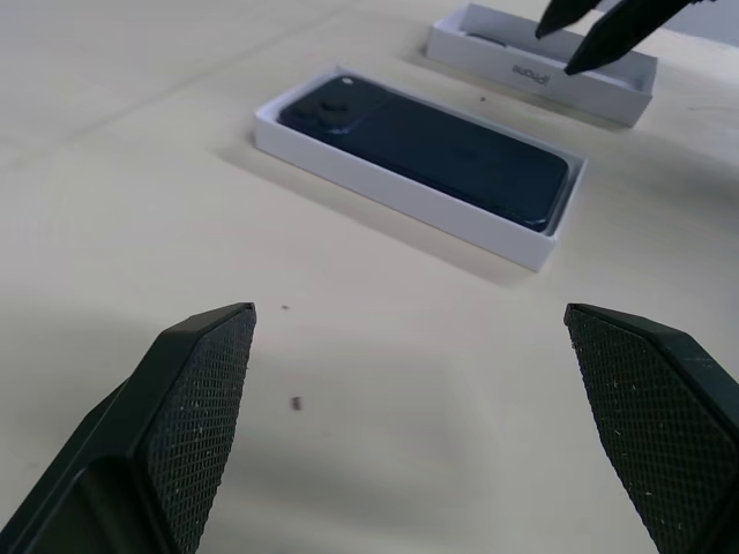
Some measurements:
Operator: Which is further into the scene, the white box located at column 394, row 191 or point column 659, row 536?
Robot: the white box located at column 394, row 191
Operator: How much is the distance from the white box located at column 394, row 191 to point column 215, row 337? In inches, please.
Robot: about 7 inches
Operator: How far is point column 326, row 136 from point column 411, row 231? In inches, please.
Robot: about 3 inches
Operator: please estimate depth for point column 463, row 49
In inches, please.
Robot: about 14 inches
Operator: What's the depth to point column 326, row 136? In inches, please.
Robot: about 9 inches
Operator: What's the length of the vector from point column 463, row 49 to point column 659, row 536? In inches, please.
Robot: about 15 inches
Operator: Guess how far point column 215, row 337 is from the lens. In inches, please.
Robot: about 3 inches
